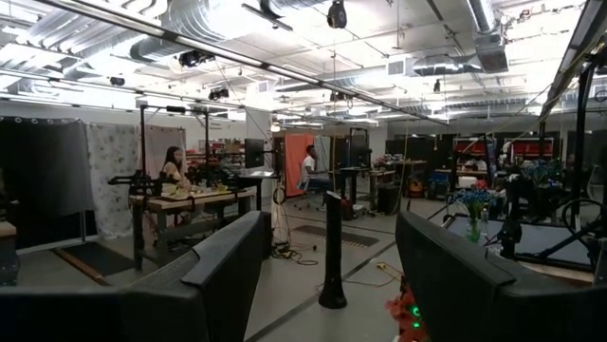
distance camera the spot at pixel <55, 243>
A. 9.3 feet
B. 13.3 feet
B
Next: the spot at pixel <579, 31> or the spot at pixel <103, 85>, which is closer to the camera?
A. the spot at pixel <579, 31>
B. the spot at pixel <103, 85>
A
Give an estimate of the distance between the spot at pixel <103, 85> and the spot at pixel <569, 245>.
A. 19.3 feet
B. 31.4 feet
A
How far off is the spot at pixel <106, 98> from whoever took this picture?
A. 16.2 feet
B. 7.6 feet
A
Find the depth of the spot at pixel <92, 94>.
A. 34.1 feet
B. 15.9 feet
B
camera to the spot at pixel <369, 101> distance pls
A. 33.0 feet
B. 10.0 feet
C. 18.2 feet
C
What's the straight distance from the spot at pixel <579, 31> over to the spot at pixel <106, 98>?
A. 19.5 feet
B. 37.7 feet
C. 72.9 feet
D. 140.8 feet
A
